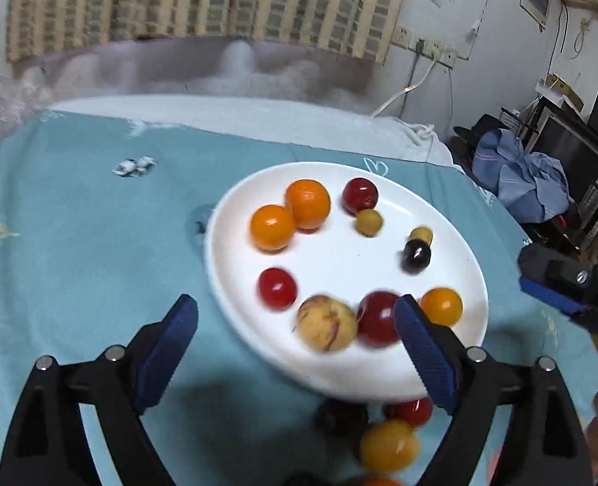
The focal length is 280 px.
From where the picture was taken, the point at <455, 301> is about 7.6 inches away.
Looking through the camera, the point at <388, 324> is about 6.7 inches away.
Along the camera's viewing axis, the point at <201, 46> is 28.3 inches out.
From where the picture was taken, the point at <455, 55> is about 33.5 inches away.
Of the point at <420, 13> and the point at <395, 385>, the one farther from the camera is the point at <420, 13>.
